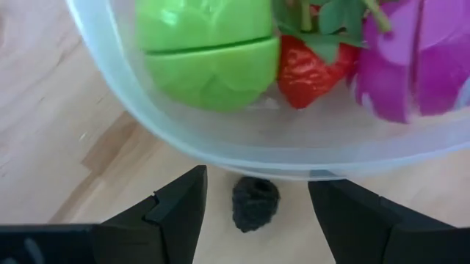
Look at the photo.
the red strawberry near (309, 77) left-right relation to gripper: Right.
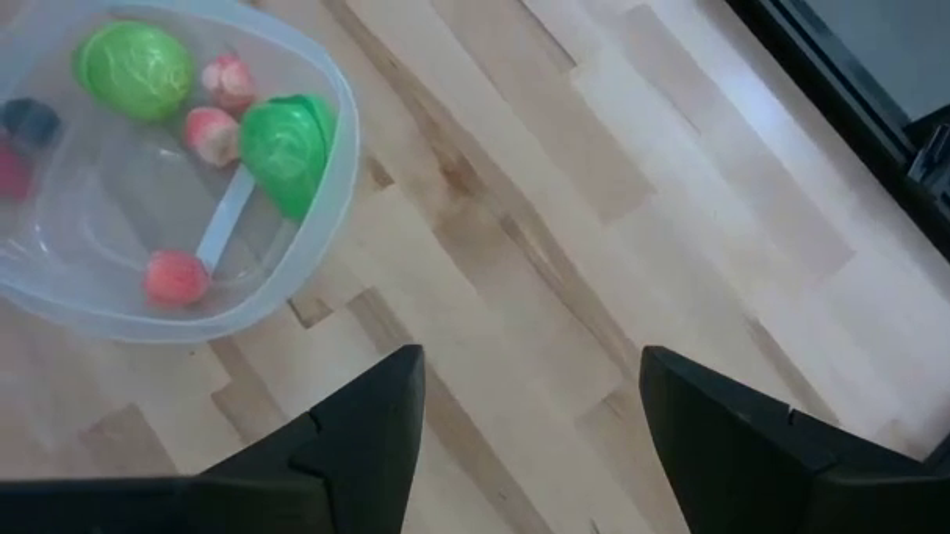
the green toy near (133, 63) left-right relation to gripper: Left.
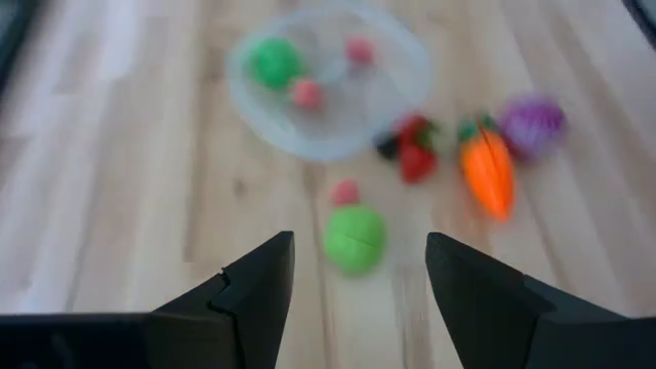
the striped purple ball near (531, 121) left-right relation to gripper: Right.
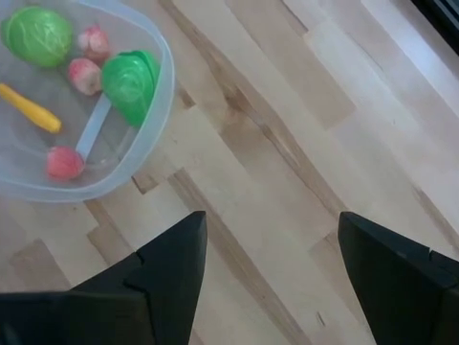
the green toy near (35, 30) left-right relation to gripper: Left.
